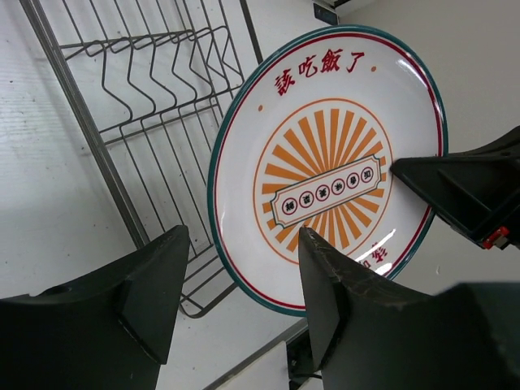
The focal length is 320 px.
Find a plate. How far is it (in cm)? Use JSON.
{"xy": [344, 101], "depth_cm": 21.3}
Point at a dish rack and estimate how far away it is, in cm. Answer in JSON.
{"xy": [149, 72], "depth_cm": 43.5}
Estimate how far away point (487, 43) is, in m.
0.67
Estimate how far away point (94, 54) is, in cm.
37.9
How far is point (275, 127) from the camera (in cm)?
19.3
